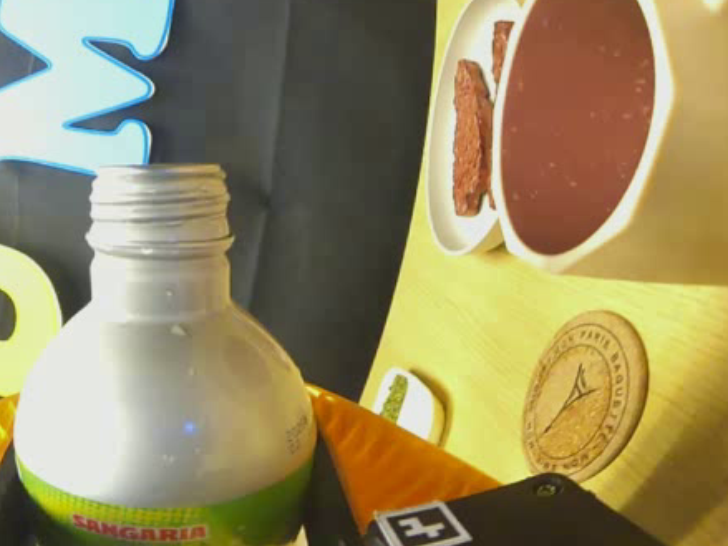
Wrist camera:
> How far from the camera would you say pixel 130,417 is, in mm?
87 mm
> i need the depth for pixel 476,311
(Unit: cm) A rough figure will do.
31 cm
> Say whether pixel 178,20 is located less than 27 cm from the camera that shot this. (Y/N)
N
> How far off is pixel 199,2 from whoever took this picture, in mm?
581 mm
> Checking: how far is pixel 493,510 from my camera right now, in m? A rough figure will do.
0.09 m
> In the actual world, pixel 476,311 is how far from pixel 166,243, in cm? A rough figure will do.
24 cm
